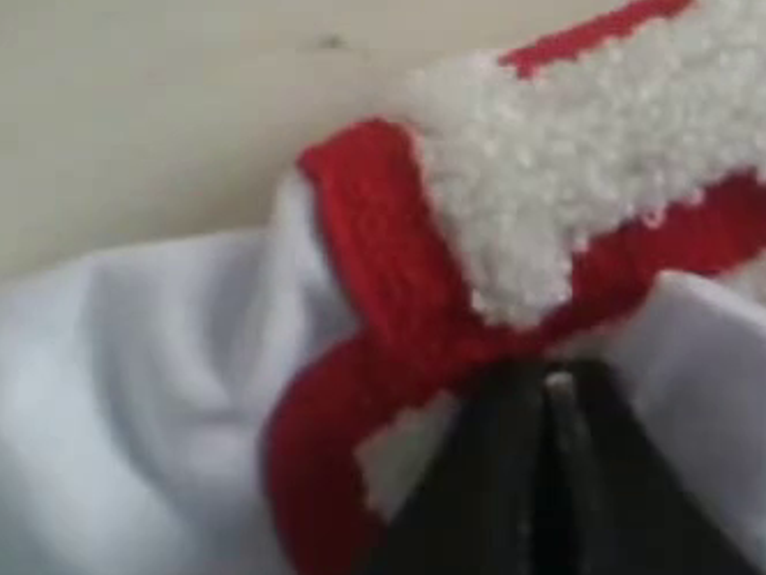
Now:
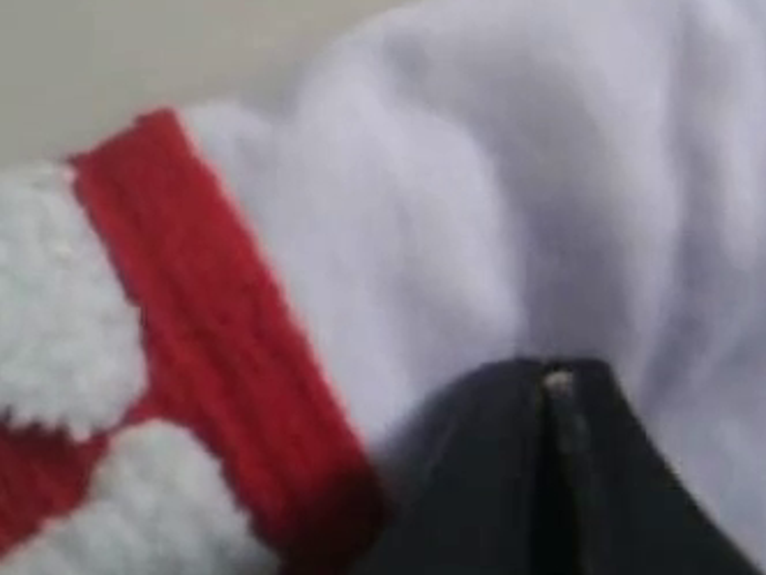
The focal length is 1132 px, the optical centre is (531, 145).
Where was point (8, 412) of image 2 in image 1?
[754, 170]
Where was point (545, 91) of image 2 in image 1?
out of view
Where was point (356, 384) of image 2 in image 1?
out of view
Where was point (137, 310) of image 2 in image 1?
out of view
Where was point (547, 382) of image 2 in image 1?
on the gripper
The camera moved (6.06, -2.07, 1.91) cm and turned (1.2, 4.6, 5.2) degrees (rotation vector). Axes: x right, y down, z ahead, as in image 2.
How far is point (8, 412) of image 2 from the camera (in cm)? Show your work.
In image 1: (754, 170)
Lens distortion: small
With the camera's turn undone = (754, 170) rotated by (-1.2, -4.6, -5.2) degrees = (663, 177)
Shift in x = 663 - 8 = 655 px
Pixels from centre = 663 - 531 = 132 px
Depth = (focal length * move right - pixels from centre * move ahead) / shift = (1132 * 6.06 - 132 * 1.91) / 655 = (6859.92 - 252.12) / 655 = 6607.8 / 655 = 10.1 cm
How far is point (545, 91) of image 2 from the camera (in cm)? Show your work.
In image 1: out of view, so can't triangulate
Estimated depth: about 12.2 cm
